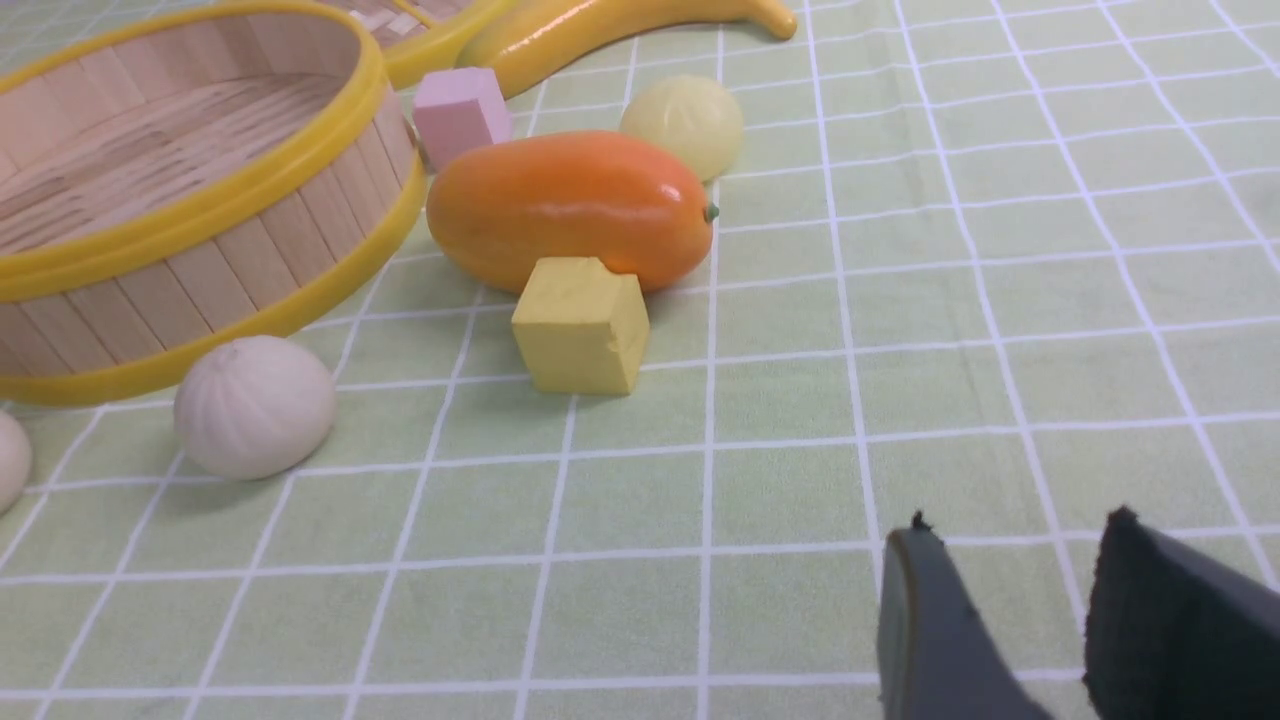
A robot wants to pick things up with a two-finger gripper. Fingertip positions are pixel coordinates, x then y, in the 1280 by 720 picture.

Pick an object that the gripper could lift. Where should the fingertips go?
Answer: [[155, 475], [384, 392]]

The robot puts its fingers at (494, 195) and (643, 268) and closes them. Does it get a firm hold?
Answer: No

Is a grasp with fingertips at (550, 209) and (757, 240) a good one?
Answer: No

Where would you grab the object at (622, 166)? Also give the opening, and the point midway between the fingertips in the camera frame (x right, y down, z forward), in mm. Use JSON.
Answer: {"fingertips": [[487, 325], [695, 377]], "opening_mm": 87, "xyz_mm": [-26, -9, 317]}

